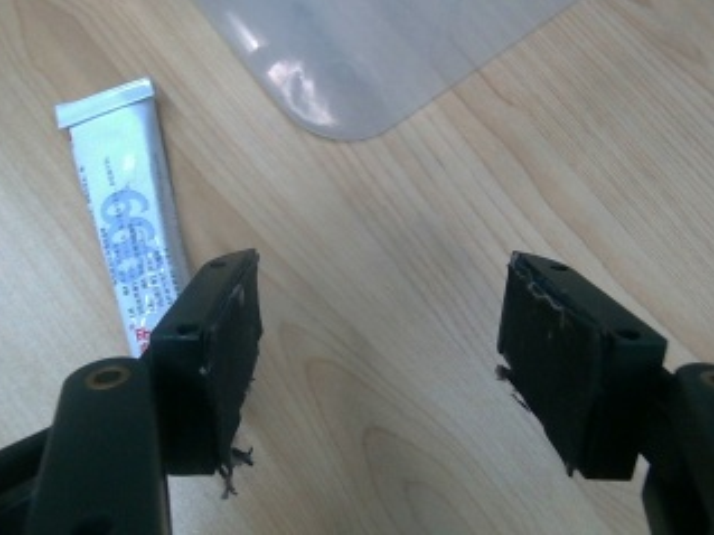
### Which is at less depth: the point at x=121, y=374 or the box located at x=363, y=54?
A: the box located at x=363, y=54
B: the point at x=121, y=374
B

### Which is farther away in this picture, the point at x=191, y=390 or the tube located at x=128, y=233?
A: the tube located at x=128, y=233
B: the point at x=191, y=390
A

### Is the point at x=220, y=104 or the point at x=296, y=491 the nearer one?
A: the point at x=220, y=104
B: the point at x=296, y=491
B

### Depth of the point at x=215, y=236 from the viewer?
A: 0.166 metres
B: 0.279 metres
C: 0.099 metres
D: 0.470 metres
A

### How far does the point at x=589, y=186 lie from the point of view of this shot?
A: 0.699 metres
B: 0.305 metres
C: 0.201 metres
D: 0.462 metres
C

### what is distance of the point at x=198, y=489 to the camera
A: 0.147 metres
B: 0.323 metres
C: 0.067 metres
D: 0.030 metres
A

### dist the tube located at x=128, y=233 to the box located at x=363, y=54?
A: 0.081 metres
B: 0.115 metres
B

